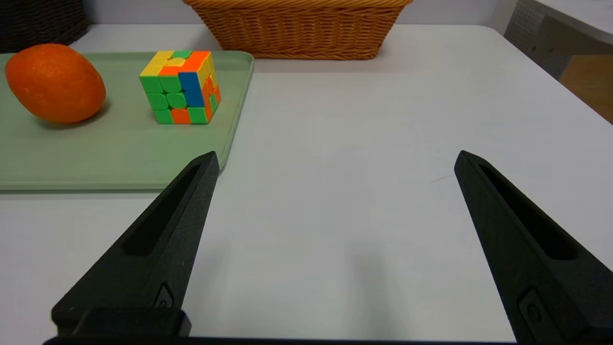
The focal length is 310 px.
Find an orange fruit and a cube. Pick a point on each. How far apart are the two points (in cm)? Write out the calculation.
Orange fruit: pixel (56, 85), depth: about 28.8 cm
Cube: pixel (177, 74), depth: about 28.7 cm
Difference across the image: about 11.5 cm
Depth difference = 28.8 - 28.7 = 0.1 cm
Distance = sqrt(difference across the image^2 + depth difference^2) = sqrt(11.5^2 + 0.1^2) = 11.5 cm
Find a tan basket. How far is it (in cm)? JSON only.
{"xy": [279, 29], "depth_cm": 41.1}
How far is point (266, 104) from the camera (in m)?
0.36
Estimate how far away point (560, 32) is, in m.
0.76
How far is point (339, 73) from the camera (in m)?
0.42
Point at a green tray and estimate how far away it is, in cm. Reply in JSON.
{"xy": [118, 151], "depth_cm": 29.4}
